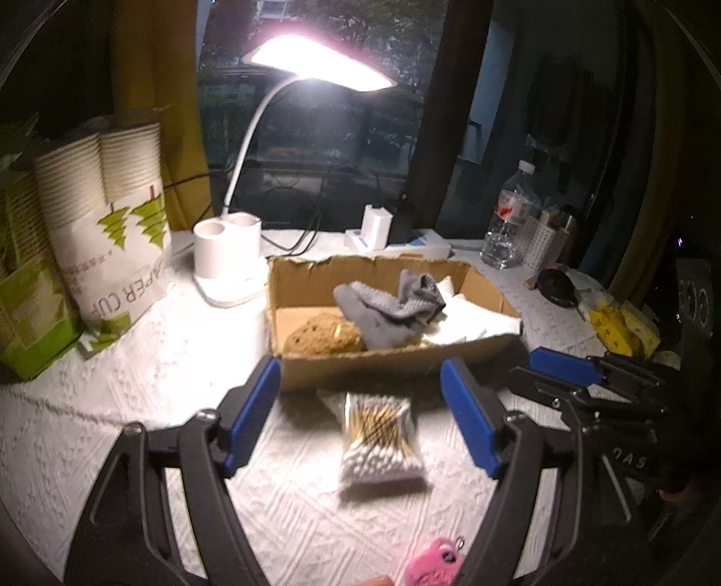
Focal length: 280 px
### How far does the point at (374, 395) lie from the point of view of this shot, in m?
About 0.210 m

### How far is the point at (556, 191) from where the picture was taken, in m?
About 1.290 m

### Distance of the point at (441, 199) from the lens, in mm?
About 566 mm

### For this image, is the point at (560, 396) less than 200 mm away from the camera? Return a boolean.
True

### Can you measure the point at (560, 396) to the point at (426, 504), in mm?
About 135 mm

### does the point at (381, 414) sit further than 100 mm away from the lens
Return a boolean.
True

